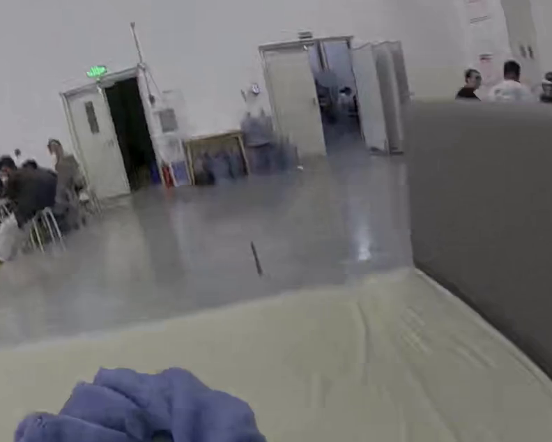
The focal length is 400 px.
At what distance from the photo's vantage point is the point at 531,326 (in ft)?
2.379

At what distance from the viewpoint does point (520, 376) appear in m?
0.700

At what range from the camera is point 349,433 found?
645mm

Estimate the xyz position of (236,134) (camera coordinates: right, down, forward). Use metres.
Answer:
(-0.621, -1.452, 6.540)

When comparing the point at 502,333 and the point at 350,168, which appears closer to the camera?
the point at 502,333

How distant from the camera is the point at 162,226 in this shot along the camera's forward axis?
14.831 feet

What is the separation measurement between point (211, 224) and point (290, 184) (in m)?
1.668

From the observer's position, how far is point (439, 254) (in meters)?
1.084

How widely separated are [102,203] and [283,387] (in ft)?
21.038

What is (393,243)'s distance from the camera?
298.0cm

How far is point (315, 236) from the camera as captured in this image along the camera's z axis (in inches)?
133.30

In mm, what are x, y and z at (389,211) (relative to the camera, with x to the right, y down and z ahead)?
(1094, -107, 3778)

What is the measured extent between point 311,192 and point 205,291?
2.683 meters

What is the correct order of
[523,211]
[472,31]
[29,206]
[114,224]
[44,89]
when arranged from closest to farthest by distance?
1. [523,211]
2. [29,206]
3. [114,224]
4. [44,89]
5. [472,31]

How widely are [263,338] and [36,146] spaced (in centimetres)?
693.3

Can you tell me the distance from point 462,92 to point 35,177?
17.617 feet

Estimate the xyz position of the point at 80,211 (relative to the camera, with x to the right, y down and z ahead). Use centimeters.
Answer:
(-280.1, -19.0, 526.3)

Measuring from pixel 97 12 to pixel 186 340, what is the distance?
6.899 metres

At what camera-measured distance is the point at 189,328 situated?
1.088 metres

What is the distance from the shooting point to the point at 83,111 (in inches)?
248.32

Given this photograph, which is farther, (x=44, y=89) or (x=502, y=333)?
(x=44, y=89)

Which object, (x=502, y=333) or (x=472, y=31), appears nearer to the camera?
(x=502, y=333)

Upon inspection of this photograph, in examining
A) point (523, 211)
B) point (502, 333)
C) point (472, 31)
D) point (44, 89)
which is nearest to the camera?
point (523, 211)
